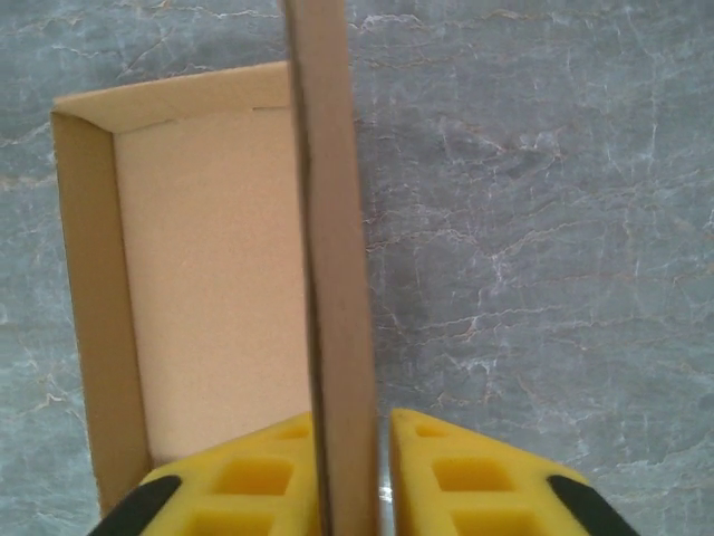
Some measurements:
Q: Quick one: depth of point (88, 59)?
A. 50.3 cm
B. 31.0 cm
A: B
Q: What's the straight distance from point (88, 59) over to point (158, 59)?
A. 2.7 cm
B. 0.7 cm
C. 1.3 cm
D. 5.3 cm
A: D
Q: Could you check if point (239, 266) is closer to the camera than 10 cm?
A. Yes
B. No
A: B
